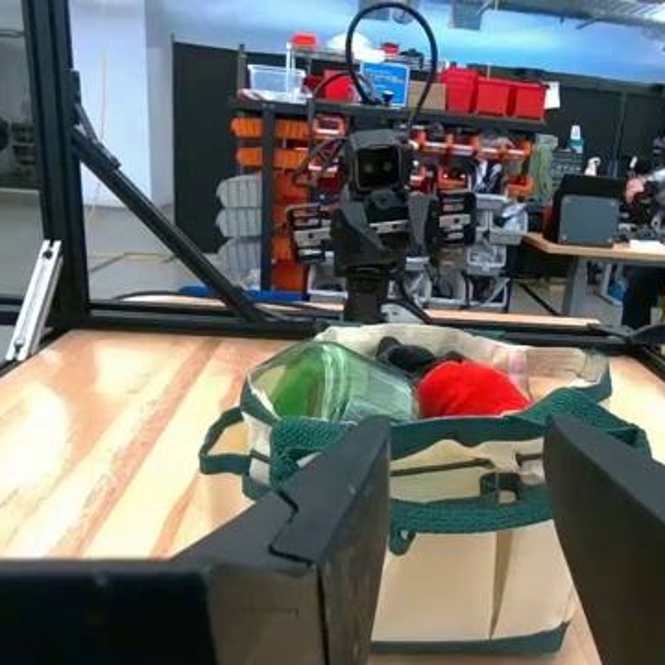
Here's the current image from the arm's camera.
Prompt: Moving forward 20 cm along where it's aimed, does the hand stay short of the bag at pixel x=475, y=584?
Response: No

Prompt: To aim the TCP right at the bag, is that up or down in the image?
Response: down

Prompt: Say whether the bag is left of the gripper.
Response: No

